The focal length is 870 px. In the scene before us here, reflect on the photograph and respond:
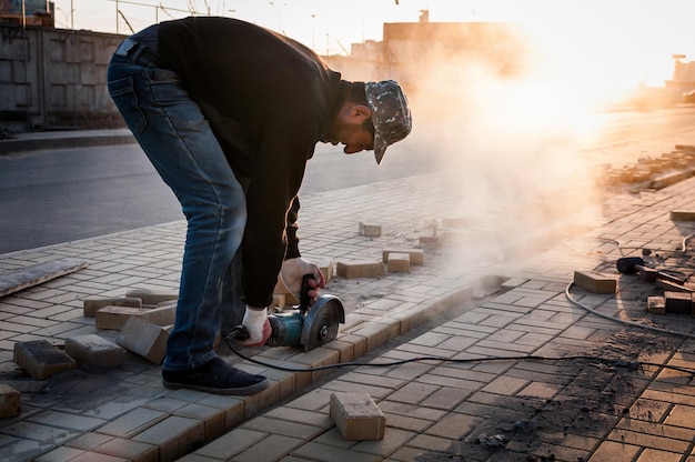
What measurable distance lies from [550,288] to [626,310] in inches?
27.3

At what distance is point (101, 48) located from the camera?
83.1 feet

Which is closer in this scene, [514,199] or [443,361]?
[443,361]

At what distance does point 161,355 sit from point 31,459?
122cm

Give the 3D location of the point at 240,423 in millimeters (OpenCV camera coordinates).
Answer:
(-484, 870, 3932)

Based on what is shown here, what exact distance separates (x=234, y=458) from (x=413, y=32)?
5107 cm

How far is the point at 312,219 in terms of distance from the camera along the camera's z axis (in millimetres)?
9695

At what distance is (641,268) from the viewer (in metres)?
6.81

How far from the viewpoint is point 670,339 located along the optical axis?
17.0 ft

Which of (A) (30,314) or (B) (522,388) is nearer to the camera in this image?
(B) (522,388)

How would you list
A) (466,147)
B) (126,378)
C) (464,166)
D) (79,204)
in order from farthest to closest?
(466,147), (464,166), (79,204), (126,378)

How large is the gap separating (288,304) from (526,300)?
5.48 feet

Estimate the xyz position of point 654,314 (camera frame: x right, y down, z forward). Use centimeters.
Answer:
(204, 56, 579)

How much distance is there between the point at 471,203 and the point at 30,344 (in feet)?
25.0

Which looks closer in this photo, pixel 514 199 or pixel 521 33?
pixel 514 199

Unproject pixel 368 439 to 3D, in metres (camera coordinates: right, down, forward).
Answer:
(0.08, 0.85, 3.56)

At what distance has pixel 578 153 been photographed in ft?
65.2

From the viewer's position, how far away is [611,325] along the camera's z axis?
5465mm

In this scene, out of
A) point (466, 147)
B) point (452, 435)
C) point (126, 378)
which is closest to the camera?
point (452, 435)

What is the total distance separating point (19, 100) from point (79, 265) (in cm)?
1761

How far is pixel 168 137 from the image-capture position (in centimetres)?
383

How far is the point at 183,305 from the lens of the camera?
3949mm

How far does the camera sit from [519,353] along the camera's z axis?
15.8 feet
